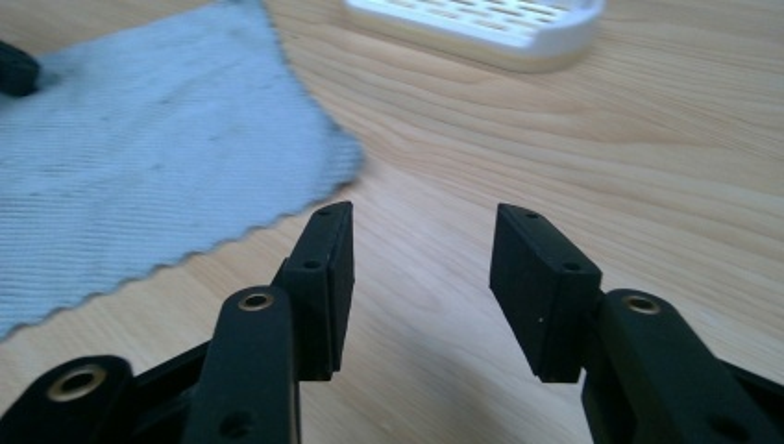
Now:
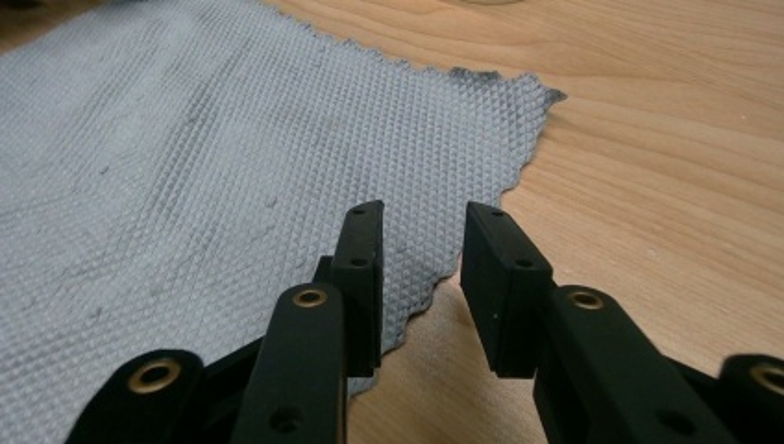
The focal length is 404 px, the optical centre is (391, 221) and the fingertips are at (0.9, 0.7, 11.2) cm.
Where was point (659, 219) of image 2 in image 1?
[713, 284]
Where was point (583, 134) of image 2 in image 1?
[630, 199]
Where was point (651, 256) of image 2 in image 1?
[707, 320]
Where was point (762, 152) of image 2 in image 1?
out of view
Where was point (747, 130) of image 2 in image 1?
out of view
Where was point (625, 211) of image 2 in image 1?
[678, 276]
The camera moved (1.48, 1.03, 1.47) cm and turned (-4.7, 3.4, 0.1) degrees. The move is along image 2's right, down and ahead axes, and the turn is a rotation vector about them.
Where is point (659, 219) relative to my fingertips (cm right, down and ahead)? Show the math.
Match in image 1: (713, 284)
Lens distortion: small
Without the rotation = (713, 284) rotated by (4.7, -3.4, -0.1) degrees = (673, 248)
Parallax in y = 248 - 219 = 29 px
Pixels from centre = 248 - 221 = 27 px
Depth = (focal length * move down - pixels from centre * move ahead) / parallax = (404 * 1.03 - 27 * 1.47) / 29 = (416.12 - 39.69) / 29 = 376.43 / 29 = 13.0 cm
Right of the camera = (x - centre x) * depth / focal length = (659 - 391) * 13.0 / 404 = 8.6 cm
Down from the camera = (y - centre y) * depth / focal length = (219 - 221) * 13.0 / 404 = -0.1 cm
From the fingertips = (right, down, depth) - fingertips = (8.6, -0.1, 13.0) - (0.9, 0.7, 11.2) = (7.7, -0.8, 1.8) cm
Would the fingertips close on that exact spot? no
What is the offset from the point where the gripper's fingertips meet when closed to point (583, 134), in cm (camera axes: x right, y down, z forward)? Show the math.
Match in image 1: (630, 199)
Lens distortion: small
Without the rotation = (630, 199) rotated by (4.7, -3.4, -0.1) degrees = (600, 166)
Parallax in y = 166 - 134 = 32 px
Pixels from centre = 166 - 221 = -55 px
Depth = (focal length * move down - pixels from centre * move ahead) / parallax = (404 * 1.03 - (-55) * 1.47) / 32 = (416.12 - (-80.85)) / 32 = 496.97 / 32 = 15.5 cm
Right of the camera = (x - centre x) * depth / focal length = (583 - 391) * 15.5 / 404 = 7.4 cm
Down from the camera = (y - centre y) * depth / focal length = (134 - 221) * 15.5 / 404 = -3.3 cm
From the fingertips = (right, down, depth) - fingertips = (7.4, -3.3, 15.5) - (0.9, 0.7, 11.2) = (6.5, -4.0, 4.3) cm
Would the fingertips close on that exact spot? no
